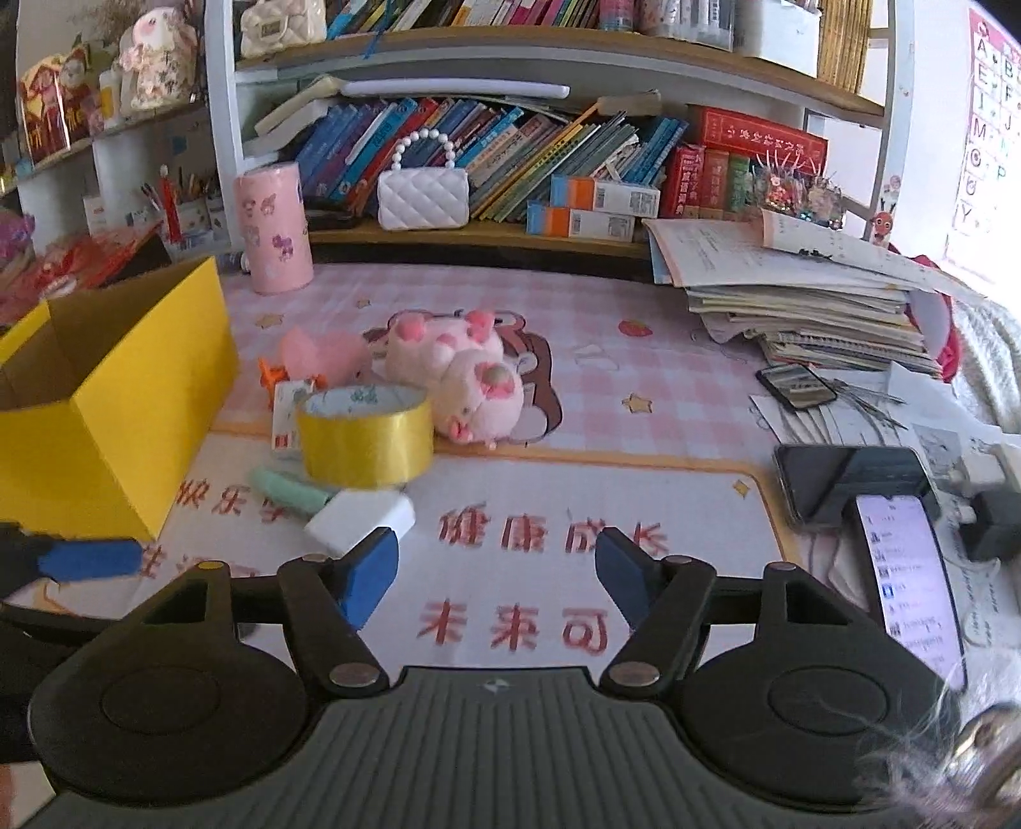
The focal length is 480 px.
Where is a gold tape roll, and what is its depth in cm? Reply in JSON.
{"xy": [364, 432], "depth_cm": 26.1}
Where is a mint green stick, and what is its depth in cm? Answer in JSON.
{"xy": [286, 490], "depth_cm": 27.1}
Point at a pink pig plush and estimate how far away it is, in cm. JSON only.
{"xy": [457, 369], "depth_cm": 30.2}
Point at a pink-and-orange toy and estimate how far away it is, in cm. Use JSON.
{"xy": [307, 357], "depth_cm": 33.9}
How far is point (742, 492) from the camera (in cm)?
29.9
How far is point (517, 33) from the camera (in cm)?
43.3
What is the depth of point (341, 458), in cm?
26.6
